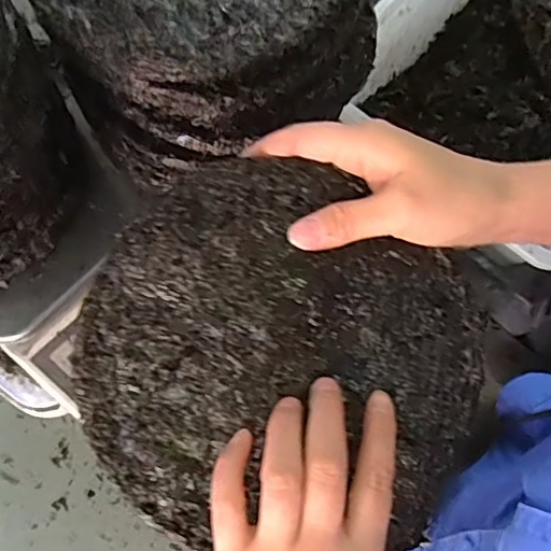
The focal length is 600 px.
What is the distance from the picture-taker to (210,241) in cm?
30.2

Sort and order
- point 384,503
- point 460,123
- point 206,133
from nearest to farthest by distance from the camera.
1. point 384,503
2. point 206,133
3. point 460,123

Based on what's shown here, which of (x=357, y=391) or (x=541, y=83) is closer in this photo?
(x=357, y=391)

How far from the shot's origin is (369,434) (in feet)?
0.930

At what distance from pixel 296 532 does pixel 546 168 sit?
0.702ft

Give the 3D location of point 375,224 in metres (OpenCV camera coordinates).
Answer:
(0.048, -0.023, 0.287)

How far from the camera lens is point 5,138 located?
333mm

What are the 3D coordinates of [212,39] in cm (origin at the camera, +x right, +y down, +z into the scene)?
(-3.6, -13.3, 35.1)

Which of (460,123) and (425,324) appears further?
(460,123)

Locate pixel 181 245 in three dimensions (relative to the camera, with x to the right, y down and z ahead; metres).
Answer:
(-0.047, -0.014, 0.299)

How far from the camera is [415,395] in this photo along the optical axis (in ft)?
0.999

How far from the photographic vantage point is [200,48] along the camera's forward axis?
13.77 inches

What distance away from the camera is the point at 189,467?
0.963 feet

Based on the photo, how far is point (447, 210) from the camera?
0.280m

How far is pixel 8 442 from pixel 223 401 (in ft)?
1.569

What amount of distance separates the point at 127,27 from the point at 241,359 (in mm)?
202

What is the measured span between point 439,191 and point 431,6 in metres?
0.430

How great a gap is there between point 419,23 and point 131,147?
360 mm

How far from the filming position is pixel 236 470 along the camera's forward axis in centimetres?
27.3

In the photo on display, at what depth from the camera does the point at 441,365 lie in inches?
12.04

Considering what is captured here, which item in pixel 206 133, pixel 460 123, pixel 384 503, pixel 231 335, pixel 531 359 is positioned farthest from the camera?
pixel 531 359

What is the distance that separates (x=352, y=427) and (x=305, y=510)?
56 mm

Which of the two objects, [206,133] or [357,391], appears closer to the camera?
[357,391]
